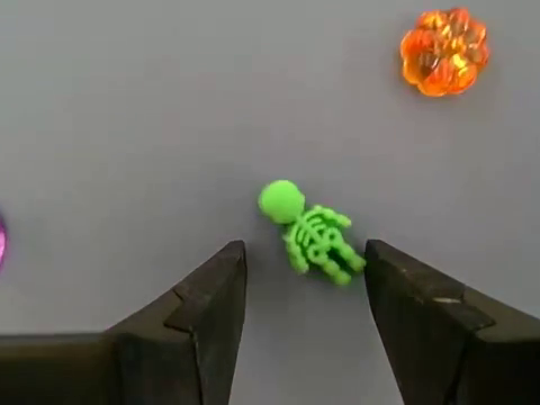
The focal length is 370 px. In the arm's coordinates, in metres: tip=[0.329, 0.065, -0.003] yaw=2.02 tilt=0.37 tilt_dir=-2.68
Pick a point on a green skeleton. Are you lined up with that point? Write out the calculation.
Green skeleton: at (316, 243)
Where the gripper would land: (304, 263)
Gap right in the image ~ 0.003 m
Gap up in the image ~ 0.006 m
Image right, in the arm's axes = (cos(yaw), sin(yaw)) = (cos(2.02), sin(2.02)) = (-0.434, 0.901)
Image up, in the arm's axes = (-sin(yaw), cos(yaw)) = (-0.901, -0.434)
Move = gap right * image right + gap up * image up = 0.003 * (-0.434, 0.901) + 0.006 * (-0.901, -0.434) = (-0.007, 0.000) m
Goal = tip + move = (0.329, 0.065) + (-0.007, 0.000) = (0.322, 0.065) m
Length of the move = sqrt((-0.007)**2 + 0.000**2) = 0.007 m
Lined up (within 0.02 m)? 0.007 < 0.02, so yes
